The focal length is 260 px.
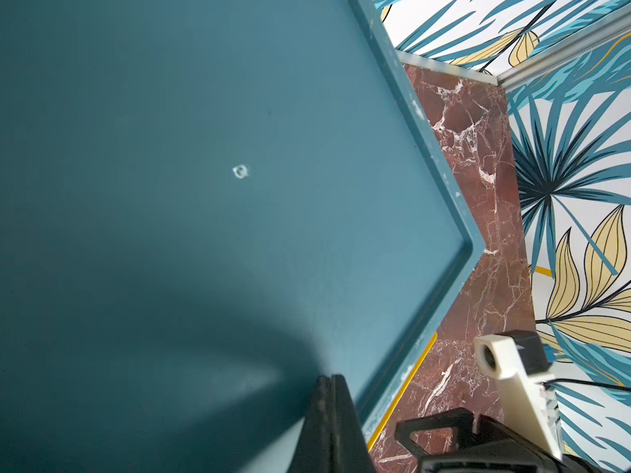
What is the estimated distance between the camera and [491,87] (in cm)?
58.0

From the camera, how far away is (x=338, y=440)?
65mm

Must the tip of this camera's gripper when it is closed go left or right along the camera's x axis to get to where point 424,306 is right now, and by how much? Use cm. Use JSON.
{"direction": "right", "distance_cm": 4.6}

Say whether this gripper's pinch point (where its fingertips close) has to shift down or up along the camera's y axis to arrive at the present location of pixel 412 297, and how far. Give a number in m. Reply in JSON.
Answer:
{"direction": "up", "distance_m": 0.024}

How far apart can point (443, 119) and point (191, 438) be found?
56.6 centimetres

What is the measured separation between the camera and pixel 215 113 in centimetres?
8.4

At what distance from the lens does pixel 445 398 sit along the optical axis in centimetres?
45.2

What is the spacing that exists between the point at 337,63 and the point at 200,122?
6.2cm

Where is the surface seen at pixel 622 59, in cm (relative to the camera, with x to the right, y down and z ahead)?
(58.4, -31.6, 47.0)

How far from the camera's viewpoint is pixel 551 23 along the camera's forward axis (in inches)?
18.45

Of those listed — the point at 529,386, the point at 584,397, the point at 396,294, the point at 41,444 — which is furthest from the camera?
the point at 584,397

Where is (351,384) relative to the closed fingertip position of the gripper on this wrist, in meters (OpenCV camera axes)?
(0.009, 0.002, 0.004)

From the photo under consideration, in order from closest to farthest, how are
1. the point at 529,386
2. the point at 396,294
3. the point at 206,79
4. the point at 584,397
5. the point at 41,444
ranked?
1. the point at 41,444
2. the point at 206,79
3. the point at 396,294
4. the point at 529,386
5. the point at 584,397

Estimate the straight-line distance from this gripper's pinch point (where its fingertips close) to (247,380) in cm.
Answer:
3.0

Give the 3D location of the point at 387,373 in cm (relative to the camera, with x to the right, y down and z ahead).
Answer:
(3.0, 5.3, 10.7)

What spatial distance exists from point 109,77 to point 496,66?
0.77 m

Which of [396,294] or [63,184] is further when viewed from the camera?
[396,294]

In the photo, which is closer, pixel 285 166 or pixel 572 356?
pixel 285 166

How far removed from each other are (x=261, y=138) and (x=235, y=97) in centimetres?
1.4

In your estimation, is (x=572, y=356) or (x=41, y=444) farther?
(x=572, y=356)

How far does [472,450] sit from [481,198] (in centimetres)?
47.1

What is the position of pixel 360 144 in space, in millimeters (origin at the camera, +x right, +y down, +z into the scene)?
(19, -37, 112)

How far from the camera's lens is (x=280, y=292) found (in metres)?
0.09

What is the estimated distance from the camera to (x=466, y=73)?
1.826 ft

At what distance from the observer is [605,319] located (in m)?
0.54

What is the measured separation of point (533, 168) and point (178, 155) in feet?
2.62

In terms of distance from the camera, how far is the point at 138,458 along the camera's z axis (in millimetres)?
68
